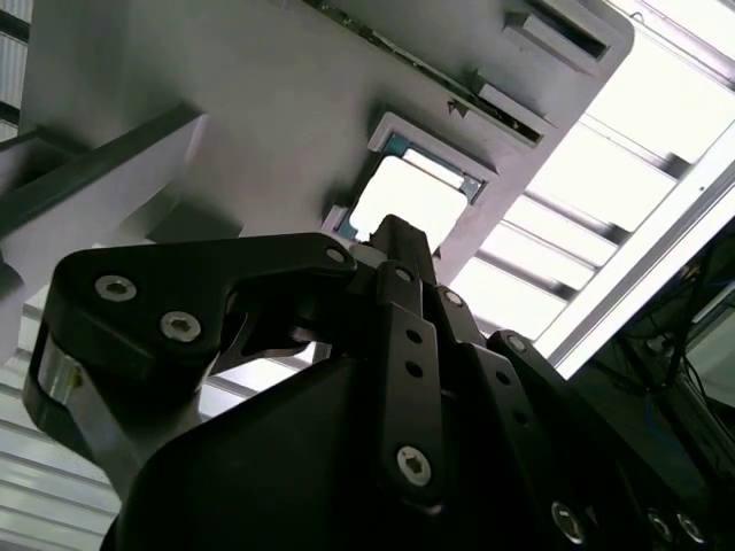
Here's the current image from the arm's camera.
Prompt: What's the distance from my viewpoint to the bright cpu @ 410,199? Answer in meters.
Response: 0.201

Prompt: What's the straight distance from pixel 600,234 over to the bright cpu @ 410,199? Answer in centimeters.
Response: 10.4

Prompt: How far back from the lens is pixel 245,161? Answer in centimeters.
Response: 21.1

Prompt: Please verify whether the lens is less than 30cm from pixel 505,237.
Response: yes

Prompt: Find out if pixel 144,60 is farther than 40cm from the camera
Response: no

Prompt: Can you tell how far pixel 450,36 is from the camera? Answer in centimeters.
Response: 17.9

